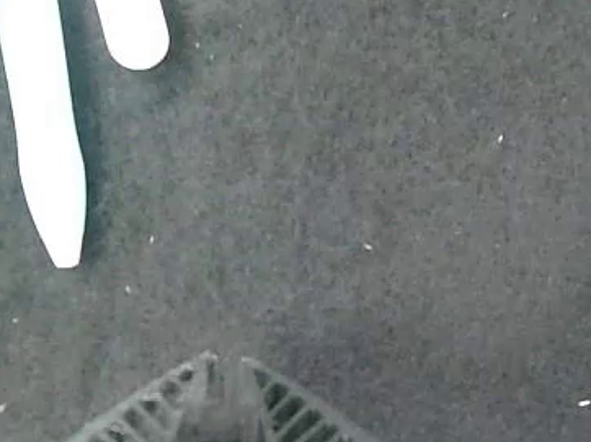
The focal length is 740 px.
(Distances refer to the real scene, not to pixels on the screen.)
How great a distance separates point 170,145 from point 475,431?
0.254 ft

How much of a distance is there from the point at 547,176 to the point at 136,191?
7.8 cm

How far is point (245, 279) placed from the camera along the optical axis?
140 mm

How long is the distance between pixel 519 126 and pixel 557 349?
0.043 m

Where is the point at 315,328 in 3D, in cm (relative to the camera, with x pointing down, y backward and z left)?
(2.0, -13.9, -0.4)

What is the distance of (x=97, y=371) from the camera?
0.449ft

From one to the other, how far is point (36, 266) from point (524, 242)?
0.093 m

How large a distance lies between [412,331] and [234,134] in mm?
51

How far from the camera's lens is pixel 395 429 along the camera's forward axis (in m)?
0.134

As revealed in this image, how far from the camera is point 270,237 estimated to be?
141mm

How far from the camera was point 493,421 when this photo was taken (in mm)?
132

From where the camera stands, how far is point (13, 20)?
13.8 cm

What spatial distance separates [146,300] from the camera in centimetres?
13.9

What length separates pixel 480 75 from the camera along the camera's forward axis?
146 mm

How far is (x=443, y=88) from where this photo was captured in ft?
0.478

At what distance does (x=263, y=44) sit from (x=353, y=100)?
0.020 m

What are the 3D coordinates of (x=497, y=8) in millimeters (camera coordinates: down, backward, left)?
(-40, -147, -38)

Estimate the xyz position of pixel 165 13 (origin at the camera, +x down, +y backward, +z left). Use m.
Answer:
(-0.040, -0.146, 0.025)
